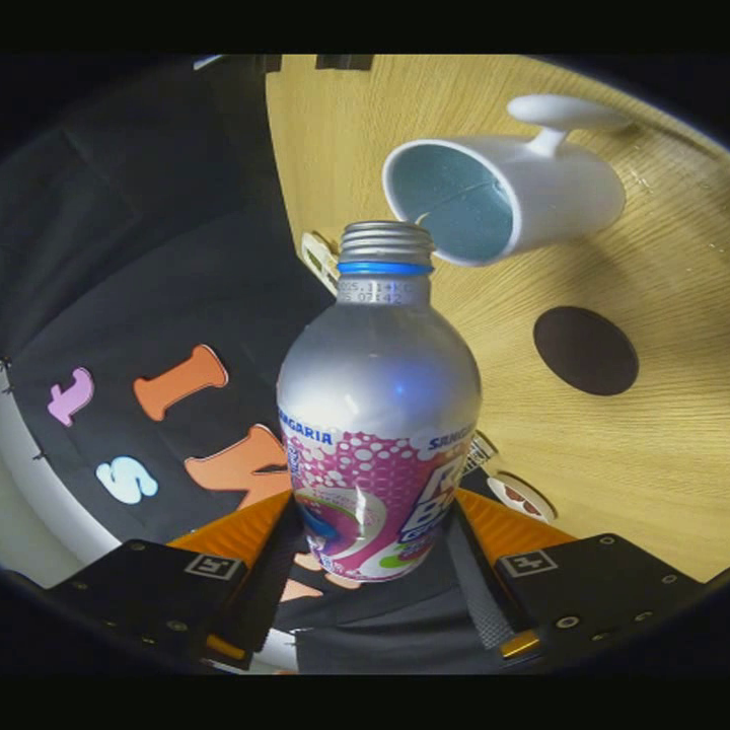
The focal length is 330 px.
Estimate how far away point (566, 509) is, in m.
0.335
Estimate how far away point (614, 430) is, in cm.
18.9
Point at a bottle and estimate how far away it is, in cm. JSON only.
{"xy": [377, 383], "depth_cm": 7.9}
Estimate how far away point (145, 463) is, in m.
0.621
